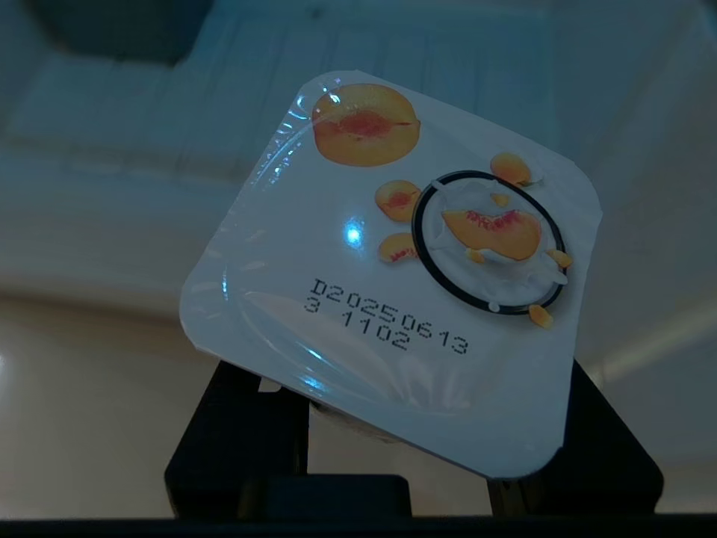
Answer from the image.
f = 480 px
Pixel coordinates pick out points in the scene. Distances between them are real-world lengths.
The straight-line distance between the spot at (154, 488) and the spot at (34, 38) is 258 mm.
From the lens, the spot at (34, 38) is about 270 mm away.
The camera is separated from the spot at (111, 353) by 271 mm.
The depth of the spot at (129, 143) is 270 mm.
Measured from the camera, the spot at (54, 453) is 250 mm away.
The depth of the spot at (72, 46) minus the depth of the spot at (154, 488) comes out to 43 mm.
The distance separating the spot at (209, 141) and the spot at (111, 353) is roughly 133 mm.
